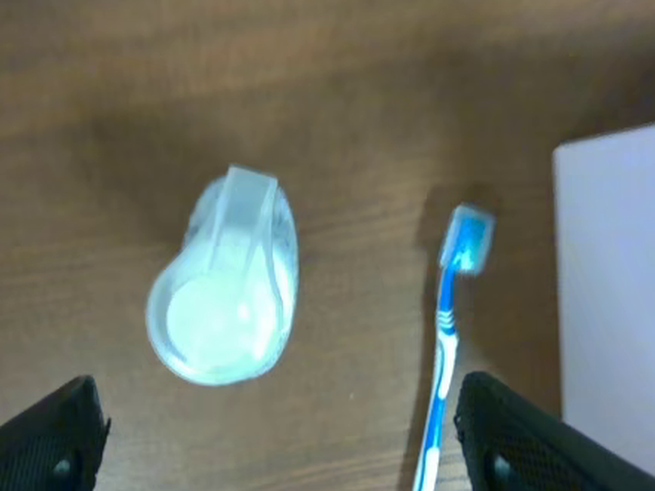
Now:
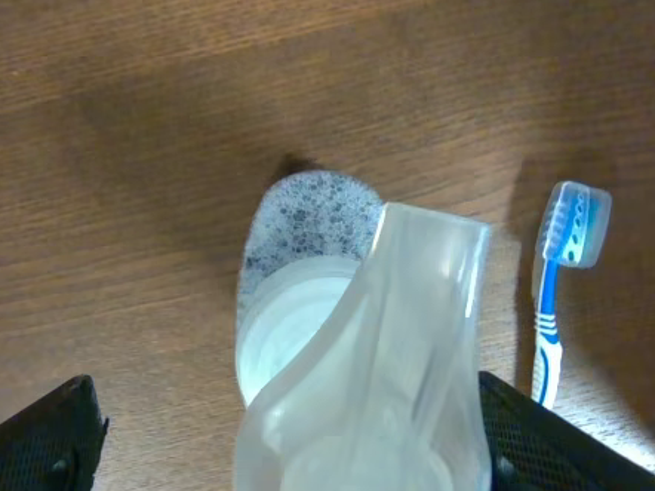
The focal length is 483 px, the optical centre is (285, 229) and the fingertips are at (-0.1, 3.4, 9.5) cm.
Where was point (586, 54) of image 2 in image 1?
[480, 112]
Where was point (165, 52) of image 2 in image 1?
[159, 92]
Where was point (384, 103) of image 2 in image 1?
[324, 139]
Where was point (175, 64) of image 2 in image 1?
[166, 101]
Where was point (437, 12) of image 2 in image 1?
[367, 74]
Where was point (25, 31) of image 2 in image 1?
[55, 71]
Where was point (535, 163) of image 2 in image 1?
[440, 192]
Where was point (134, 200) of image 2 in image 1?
[126, 203]
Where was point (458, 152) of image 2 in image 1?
[380, 180]
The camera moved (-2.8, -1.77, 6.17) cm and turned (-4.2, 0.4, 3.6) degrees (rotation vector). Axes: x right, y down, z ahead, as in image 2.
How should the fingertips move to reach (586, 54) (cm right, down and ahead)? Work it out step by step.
Match in image 1: (480, 112)
Lens distortion: small
Corrected for the turn = (480, 112) rotated by (4.2, -0.4, -3.6) degrees = (471, 62)
Disparity in x = 471 − 586 = -115 px
Pixels from centre = 471 − 285 = 186 px
Depth = (focal length × move right − pixels from centre × move ahead) ÷ disparity = (483 × (-2.8) − 186 × 6.17) ÷ (-115) = (-1352.4 − 1147.62) ÷ (-115) = -2500.02 ÷ (-115) = 21.7 cm
Right of the camera ≈ 13.7 cm
Down from the camera ≈ -8.0 cm
From the fingertips = (right, down, depth) − fingertips = (13.7, -8.0, 21.7) − (-0.1, 3.4, 9.5) = (13.8, -11.4, 12.2) cm
If I closed now, would that point be between the fingertips? no
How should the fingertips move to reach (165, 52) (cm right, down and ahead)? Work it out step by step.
Match in image 1: (159, 92)
Lens distortion: small
Corrected for the turn = (159, 92) rotated by (4.2, -0.4, -3.6) degrees = (143, 61)
Disparity in x = 143 − 165 = -22 px
Pixels from centre = 143 − 285 = -142 px
Depth = (focal length × move right − pixels from centre × move ahead) ÷ disparity = (483 × (-2.8) − (-142) × 6.17) ÷ (-22) = (-1352.4 − (-876.14)) ÷ (-22) = -476.26 ÷ (-22) = 21.6 cm
Right of the camera = (x − centre x) × depth ÷ focal length = (165 − 285) × 21.6 ÷ 483 = -5.4 cm
Down from the camera = (y − centre y) × depth ÷ focal length = (52 − 229) × 21.6 ÷ 483 = -7.9 cm
From the fingertips = (right, down, depth) − fingertips = (-5.4, -7.9, 21.6) − (-0.1, 3.4, 9.5) = (-5.3, -11.3, 12.1) cm
If I closed now, would that point be between the fingertips? no
